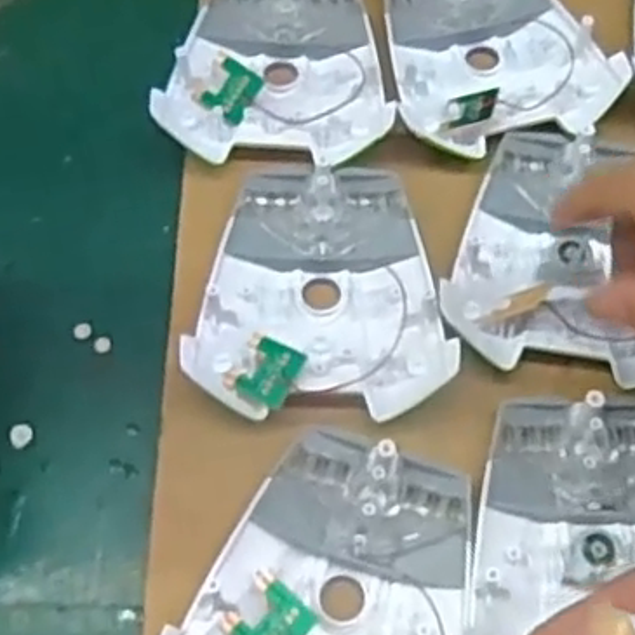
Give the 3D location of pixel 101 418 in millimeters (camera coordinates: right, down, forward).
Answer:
(-86, 40, 413)

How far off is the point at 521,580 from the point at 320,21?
0.262 metres

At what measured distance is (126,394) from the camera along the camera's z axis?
41.6 centimetres

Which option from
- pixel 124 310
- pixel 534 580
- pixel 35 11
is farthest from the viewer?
pixel 35 11

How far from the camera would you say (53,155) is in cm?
46.3

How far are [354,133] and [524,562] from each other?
0.618 ft

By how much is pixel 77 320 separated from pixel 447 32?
0.698 feet

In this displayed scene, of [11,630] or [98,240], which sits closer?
[11,630]

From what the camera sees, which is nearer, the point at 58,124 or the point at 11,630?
the point at 11,630

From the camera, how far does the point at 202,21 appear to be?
18.42 inches

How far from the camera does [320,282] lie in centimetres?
42.1

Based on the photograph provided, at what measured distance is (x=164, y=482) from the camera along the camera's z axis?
391 millimetres

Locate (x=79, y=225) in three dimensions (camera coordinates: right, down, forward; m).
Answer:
(-0.104, -0.040, 0.445)

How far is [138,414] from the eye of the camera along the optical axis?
41.4 centimetres

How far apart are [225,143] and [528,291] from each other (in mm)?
143

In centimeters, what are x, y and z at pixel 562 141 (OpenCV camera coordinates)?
(10.7, -7.7, 43.9)

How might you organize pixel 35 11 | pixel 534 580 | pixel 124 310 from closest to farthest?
pixel 534 580 → pixel 124 310 → pixel 35 11

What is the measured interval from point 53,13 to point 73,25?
1.3 cm

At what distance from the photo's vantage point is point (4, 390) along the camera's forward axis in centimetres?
41.4

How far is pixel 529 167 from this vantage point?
0.434 meters

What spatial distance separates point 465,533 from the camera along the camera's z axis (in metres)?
0.370

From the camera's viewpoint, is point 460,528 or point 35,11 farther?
point 35,11

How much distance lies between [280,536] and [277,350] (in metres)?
0.068
